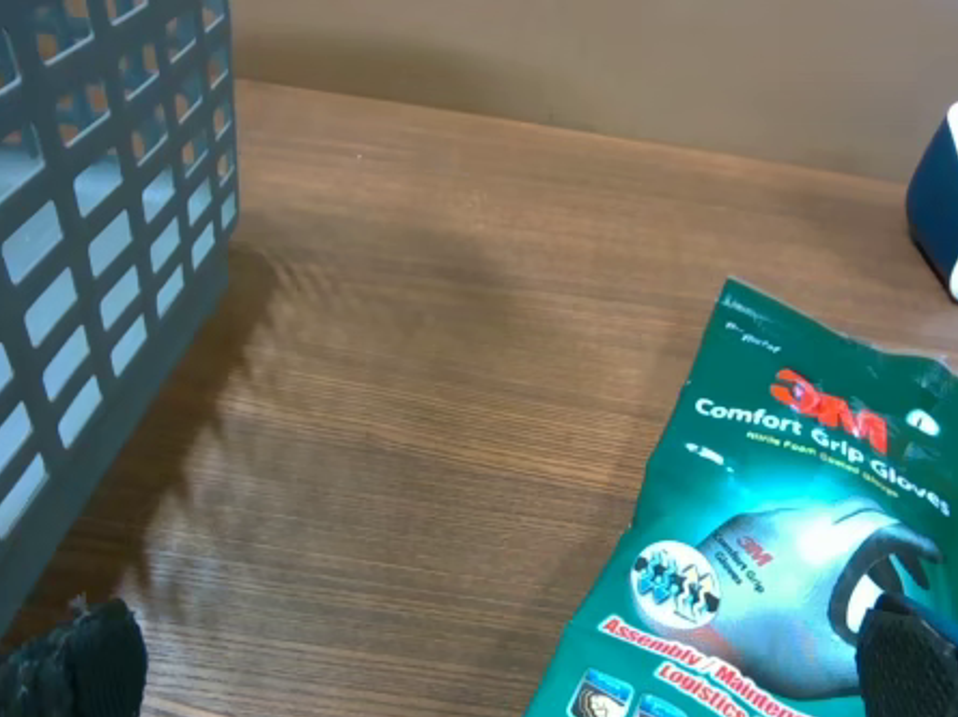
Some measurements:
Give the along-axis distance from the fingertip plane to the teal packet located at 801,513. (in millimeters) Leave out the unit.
152
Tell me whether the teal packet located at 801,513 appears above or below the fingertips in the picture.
above
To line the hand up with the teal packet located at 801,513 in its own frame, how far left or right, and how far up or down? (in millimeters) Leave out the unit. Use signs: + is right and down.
[116, 91]
